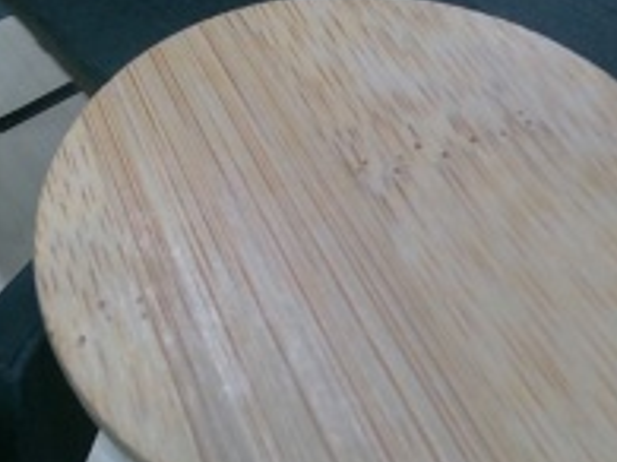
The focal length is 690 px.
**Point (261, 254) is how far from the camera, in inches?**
Approximately 2.8 in.

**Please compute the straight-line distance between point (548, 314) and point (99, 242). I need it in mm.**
About 46 mm apart.

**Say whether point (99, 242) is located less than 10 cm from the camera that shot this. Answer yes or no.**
yes

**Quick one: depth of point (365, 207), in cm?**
That's 7.5 cm.

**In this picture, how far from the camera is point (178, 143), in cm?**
It's 7.9 cm away.

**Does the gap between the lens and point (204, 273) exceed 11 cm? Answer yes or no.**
no

